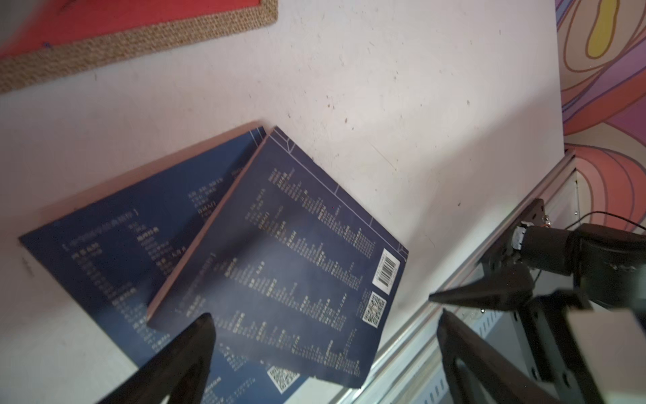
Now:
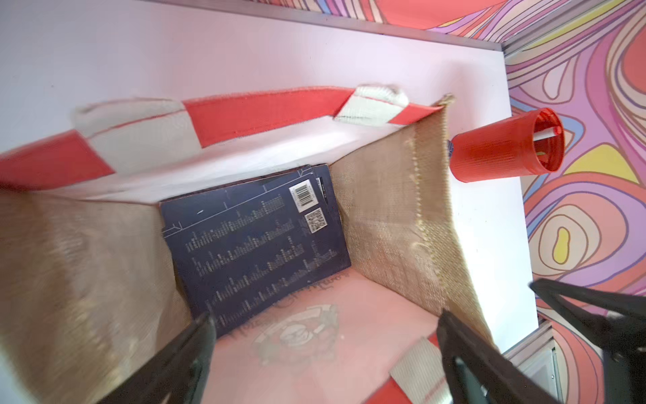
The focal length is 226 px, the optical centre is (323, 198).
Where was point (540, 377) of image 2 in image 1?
[563, 219]
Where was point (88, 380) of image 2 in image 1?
out of view
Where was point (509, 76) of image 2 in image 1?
out of view
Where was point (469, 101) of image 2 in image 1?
out of view
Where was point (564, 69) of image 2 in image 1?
out of view
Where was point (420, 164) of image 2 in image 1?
out of view
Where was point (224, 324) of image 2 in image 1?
out of view
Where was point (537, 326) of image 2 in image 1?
[563, 154]
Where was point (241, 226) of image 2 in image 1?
out of view
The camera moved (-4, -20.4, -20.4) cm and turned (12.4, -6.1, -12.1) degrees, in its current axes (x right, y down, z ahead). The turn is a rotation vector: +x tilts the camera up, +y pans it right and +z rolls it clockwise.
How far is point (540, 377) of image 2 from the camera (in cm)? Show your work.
Same point in image 1: (563, 219)
Lens distortion: small, but non-square pixels can throw off triangulation
Estimated depth ≈ 60.5 cm
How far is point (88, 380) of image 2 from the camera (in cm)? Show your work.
Same point in image 1: out of view, so can't triangulate
Estimated depth ≈ 9.9 cm
